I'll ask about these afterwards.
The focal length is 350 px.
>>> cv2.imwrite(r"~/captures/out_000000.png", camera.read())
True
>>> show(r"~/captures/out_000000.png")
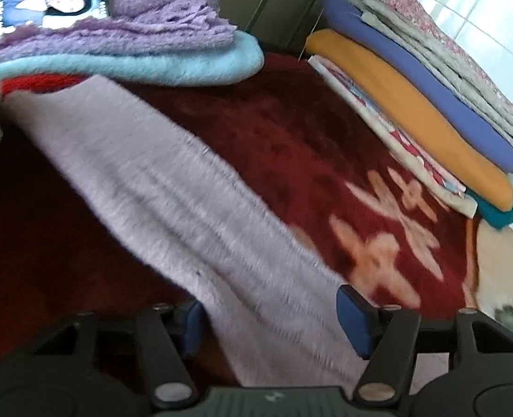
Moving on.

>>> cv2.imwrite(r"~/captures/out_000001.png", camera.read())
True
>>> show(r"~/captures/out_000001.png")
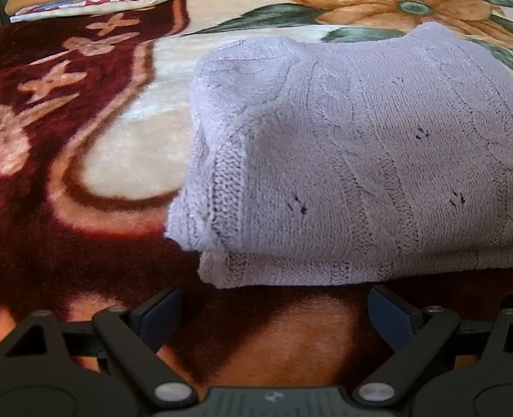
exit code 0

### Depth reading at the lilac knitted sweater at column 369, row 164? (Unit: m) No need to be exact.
0.15 m.

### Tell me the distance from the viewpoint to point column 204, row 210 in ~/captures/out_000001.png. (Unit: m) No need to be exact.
0.12 m.

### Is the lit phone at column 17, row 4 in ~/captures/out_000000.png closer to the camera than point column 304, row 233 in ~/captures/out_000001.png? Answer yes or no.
No.

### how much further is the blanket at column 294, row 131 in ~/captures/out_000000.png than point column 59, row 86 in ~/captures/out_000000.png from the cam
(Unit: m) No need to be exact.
0.15 m.

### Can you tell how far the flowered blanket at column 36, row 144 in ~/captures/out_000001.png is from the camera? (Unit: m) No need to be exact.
0.26 m.

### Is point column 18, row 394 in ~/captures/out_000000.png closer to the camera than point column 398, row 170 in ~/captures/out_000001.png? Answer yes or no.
Yes.

